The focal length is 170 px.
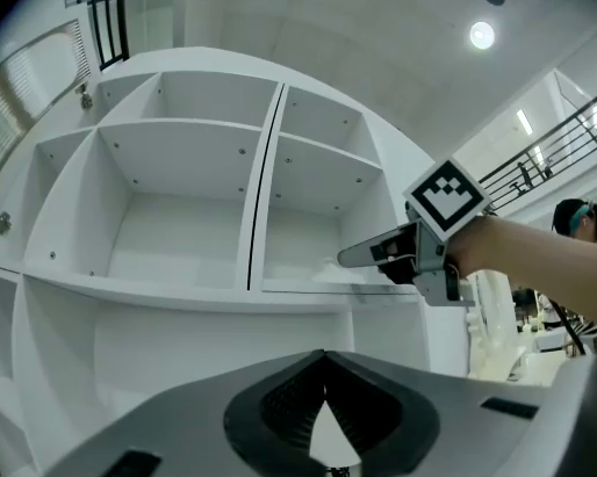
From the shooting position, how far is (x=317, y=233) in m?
0.563

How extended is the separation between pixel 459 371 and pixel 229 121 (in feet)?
4.740

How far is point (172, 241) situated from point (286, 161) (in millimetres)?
362

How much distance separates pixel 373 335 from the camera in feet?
1.208

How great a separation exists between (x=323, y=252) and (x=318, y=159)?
27.3 centimetres

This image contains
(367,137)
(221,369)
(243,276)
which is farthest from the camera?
(367,137)

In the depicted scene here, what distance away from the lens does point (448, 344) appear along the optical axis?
51.1cm

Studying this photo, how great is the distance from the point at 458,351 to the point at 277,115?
3.714ft

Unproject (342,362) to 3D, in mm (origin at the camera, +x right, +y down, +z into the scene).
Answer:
(24, 73, 85)

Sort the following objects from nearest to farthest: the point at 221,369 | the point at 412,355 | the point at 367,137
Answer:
the point at 412,355
the point at 221,369
the point at 367,137

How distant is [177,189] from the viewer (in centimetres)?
47.3

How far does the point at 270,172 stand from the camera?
0.294m

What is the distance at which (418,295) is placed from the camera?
266 millimetres

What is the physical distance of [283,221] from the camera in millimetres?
548

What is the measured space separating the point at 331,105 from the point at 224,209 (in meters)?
0.487

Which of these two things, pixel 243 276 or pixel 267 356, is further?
pixel 267 356

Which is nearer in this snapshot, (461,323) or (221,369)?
(221,369)

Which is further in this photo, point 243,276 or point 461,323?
point 461,323

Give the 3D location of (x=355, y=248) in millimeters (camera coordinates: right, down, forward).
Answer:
(78, 13, 229)

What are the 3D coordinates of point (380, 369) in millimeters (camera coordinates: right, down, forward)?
(41, 68, 69)

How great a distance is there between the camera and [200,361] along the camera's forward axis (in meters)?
0.338

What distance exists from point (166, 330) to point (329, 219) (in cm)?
57.2

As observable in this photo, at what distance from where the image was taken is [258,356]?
0.378 meters
